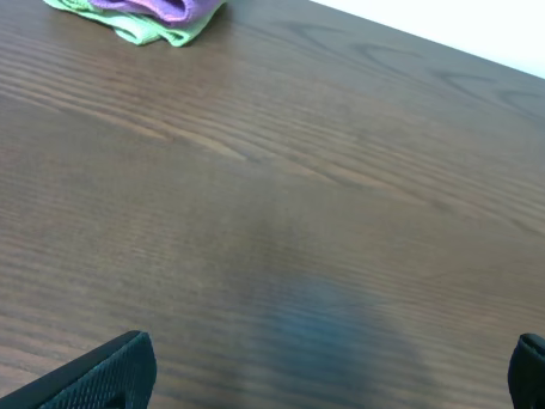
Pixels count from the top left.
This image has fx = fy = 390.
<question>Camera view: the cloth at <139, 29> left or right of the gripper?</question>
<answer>left</answer>
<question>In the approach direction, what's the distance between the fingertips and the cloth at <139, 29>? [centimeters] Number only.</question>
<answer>32.6</answer>
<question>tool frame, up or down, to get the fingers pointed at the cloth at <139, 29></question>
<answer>up</answer>
